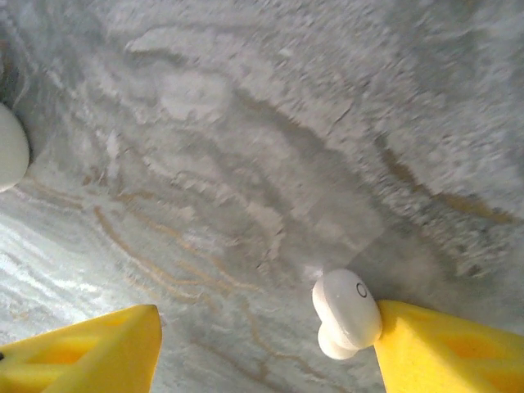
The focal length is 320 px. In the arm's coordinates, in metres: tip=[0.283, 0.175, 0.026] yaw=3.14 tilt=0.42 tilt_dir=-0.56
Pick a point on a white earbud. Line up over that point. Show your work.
White earbud: pixel (348, 314)
Going straight down, the gripper lands at: (279, 297)
Offset right in the image ≈ 0.023 m
Offset up in the image ≈ 0.007 m (as if seen from straight overhead; perspective puts the point's pixel below the landing spot)
Image right, in the arm's axes = (cos(yaw), sin(yaw)) = (cos(3.14), sin(3.14)) = (-1.000, 0.002)
Image up, in the arm's axes = (-sin(yaw), cos(yaw)) = (-0.002, -1.000)
Move = offset right * image right + offset up * image up = 0.023 * (-1.000, 0.002) + 0.007 * (-0.002, -1.000) = (-0.023, -0.007) m
New position = tip + move = (0.283, 0.175) + (-0.023, -0.007) = (0.260, 0.168) m
Length of the move = sqrt((-0.023)^2 + (-0.007)^2) = 0.024 m
Lined up before moving (within 0.02 m)? 0.024 >= 0.02, so no
